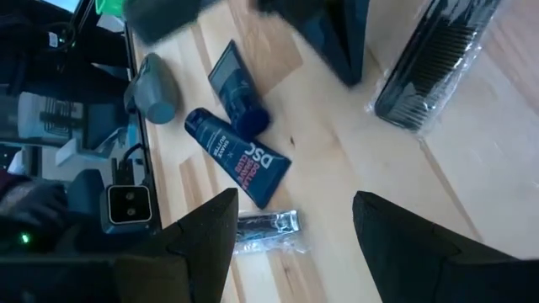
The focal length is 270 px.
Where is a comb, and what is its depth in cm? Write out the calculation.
Position in the image: (431, 64)
Opposite edges: (409, 42), (462, 71)
Span in pixels = sqrt((462 - 409)^2 + (71 - 42)^2) = 60 px
Actual span ≈ 3.3 cm
Depth = focal length * actual span / span in pixels = 270 * 3.3 / 60 = 14.8 cm
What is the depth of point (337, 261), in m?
0.173
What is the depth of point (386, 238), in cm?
8.0
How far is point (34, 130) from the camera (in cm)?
168.5
